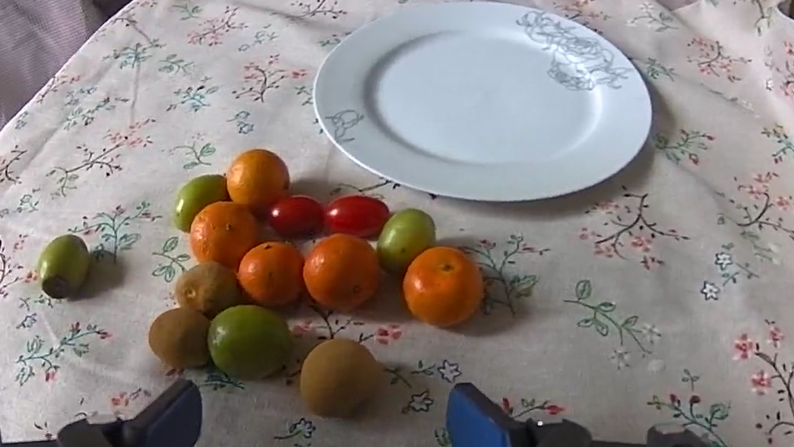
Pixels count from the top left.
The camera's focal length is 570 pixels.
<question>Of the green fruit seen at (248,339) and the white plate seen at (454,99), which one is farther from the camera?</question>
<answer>white plate</answer>
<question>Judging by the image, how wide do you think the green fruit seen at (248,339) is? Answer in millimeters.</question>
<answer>32</answer>
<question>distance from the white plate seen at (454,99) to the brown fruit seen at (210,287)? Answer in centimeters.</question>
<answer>18.9</answer>
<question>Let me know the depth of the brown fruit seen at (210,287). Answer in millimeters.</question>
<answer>239</answer>
